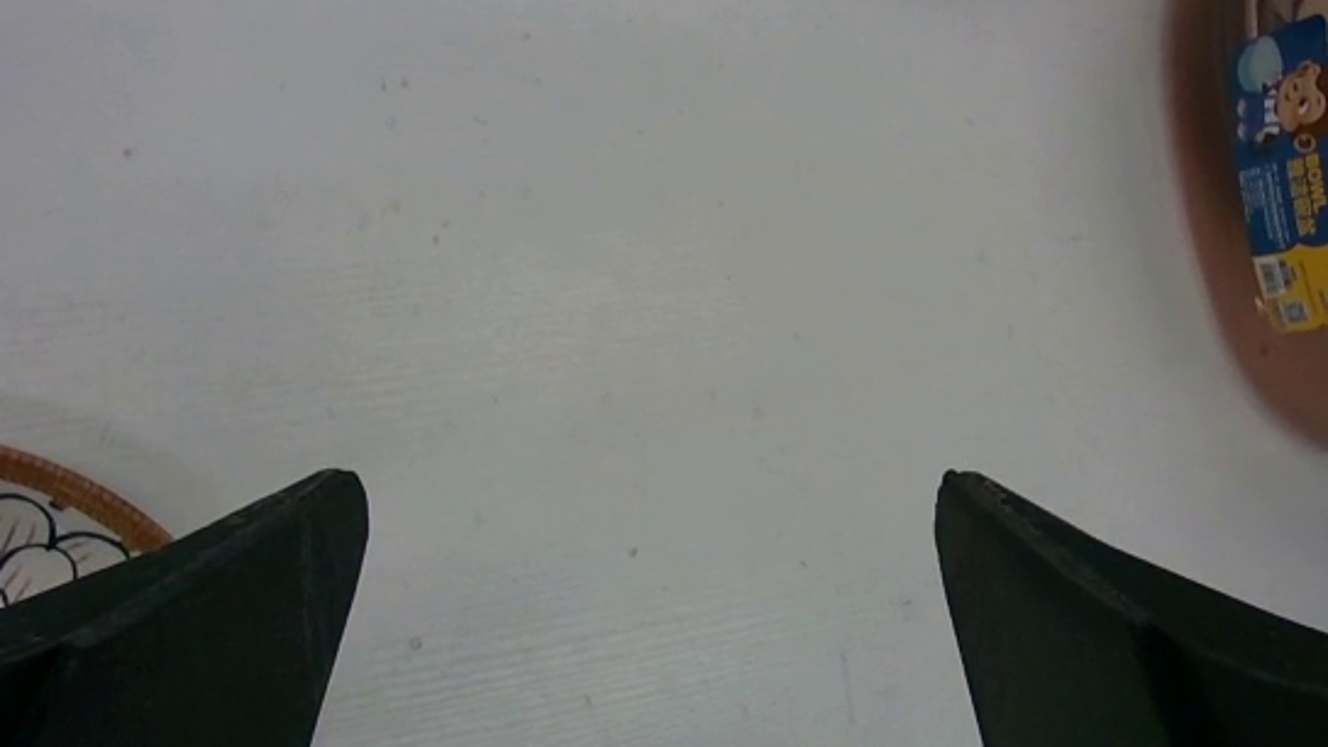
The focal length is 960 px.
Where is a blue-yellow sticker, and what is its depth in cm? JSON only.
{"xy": [1295, 93], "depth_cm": 42.8}
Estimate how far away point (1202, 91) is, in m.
0.50
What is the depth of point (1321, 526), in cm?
52.8
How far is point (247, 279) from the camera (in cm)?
31.2
